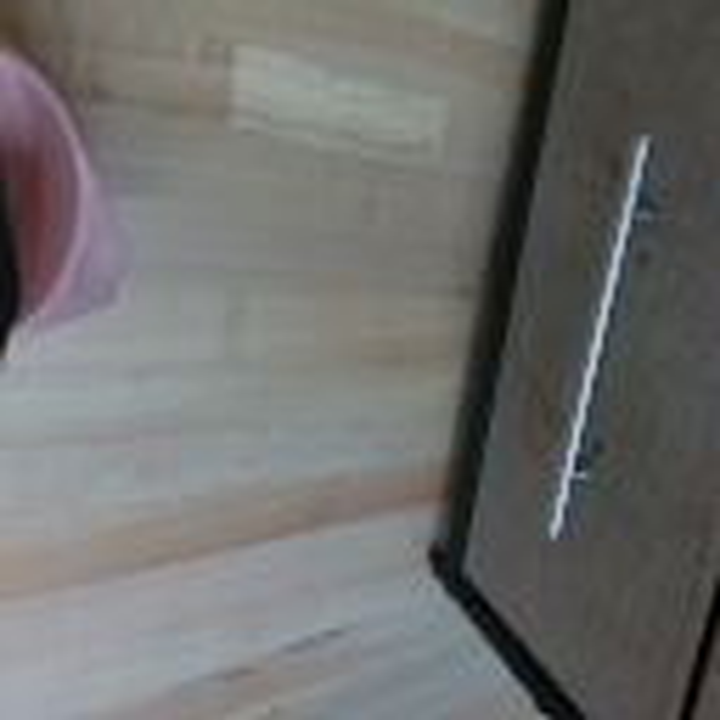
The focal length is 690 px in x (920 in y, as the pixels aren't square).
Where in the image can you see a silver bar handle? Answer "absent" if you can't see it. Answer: [599, 340]
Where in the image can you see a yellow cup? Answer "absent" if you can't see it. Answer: absent
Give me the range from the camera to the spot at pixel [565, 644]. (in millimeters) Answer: 509 mm
